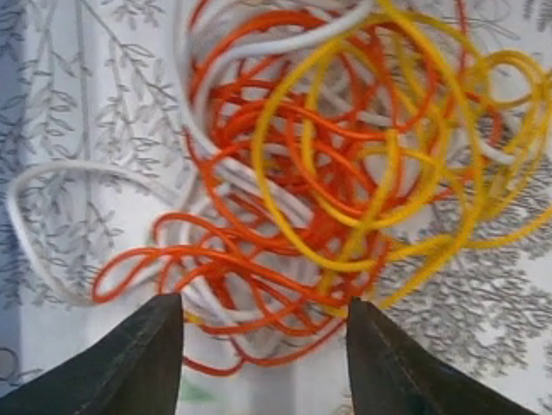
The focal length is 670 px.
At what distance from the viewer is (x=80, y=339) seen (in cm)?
18.9

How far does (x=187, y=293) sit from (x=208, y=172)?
0.035 meters

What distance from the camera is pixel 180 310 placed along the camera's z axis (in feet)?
0.495

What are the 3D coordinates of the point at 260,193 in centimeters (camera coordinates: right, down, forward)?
(-0.4, -0.4, 17.3)

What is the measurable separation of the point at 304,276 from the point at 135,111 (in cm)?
7.0

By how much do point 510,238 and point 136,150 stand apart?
0.115 m

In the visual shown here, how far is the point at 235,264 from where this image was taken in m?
0.185

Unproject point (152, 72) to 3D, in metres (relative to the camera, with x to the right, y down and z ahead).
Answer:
(-0.037, -0.040, 0.199)

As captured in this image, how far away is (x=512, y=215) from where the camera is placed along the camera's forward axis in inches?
8.03

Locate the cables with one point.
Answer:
(335, 143)

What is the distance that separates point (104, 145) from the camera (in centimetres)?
19.6

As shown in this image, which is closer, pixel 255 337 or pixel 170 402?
pixel 170 402

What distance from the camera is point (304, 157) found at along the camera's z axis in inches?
6.65

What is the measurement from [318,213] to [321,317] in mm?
36

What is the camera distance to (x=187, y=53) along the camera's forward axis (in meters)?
0.198

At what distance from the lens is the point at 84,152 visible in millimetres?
195

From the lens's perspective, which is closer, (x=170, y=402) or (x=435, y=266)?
(x=170, y=402)
